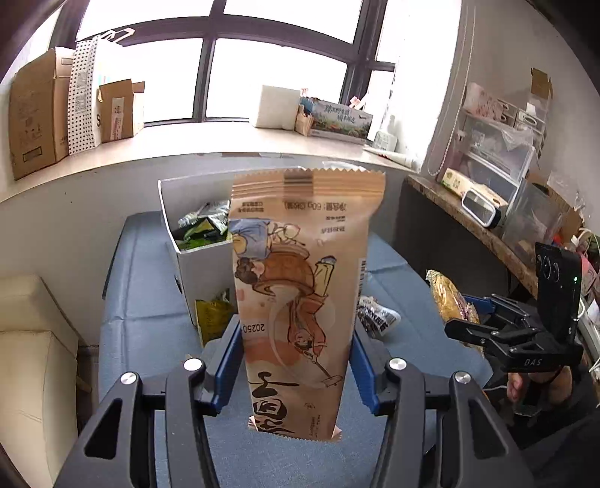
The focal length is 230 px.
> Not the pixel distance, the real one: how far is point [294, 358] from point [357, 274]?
0.048 metres
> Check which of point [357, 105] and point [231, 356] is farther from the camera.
Point [357, 105]
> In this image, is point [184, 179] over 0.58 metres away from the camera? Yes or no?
No
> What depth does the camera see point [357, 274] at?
0.093 metres
